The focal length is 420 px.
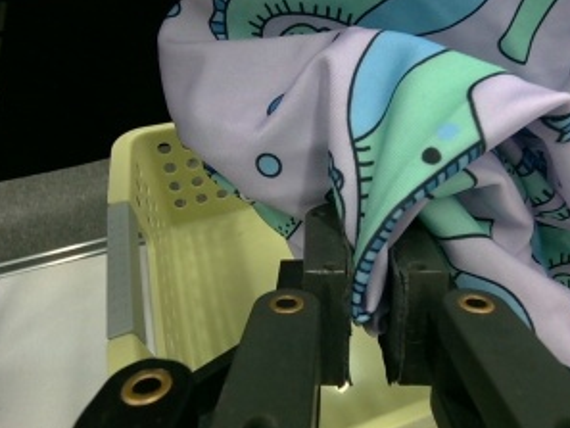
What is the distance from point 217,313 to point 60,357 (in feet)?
0.301

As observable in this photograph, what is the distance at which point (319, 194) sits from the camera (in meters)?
0.097

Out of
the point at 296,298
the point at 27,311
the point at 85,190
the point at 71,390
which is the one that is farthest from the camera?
the point at 85,190

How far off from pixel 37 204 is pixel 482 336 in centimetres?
148.5

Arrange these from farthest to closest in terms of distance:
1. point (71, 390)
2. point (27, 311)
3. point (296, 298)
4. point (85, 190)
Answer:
1. point (85, 190)
2. point (27, 311)
3. point (71, 390)
4. point (296, 298)

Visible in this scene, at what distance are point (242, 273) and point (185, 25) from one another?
0.667ft

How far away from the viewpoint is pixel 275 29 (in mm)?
97

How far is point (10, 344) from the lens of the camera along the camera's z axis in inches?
10.32

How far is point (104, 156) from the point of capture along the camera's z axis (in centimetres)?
133.3

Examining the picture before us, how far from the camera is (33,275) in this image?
0.974 feet

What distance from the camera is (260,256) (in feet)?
0.961

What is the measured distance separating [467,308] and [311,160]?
1.81 inches

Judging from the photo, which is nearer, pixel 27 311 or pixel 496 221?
pixel 496 221

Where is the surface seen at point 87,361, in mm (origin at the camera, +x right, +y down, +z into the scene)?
(-113, 85, 251)

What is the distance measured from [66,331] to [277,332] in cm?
24.8

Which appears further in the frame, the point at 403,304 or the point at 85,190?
the point at 85,190

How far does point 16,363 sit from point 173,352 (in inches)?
3.70

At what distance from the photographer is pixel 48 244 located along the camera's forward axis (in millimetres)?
1210

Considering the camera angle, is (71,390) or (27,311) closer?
(71,390)

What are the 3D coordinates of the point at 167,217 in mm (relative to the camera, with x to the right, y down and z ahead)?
(-82, 3, 305)

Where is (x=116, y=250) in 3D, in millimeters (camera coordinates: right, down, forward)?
(-76, 17, 197)

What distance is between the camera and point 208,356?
0.245 metres

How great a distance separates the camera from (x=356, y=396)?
221mm
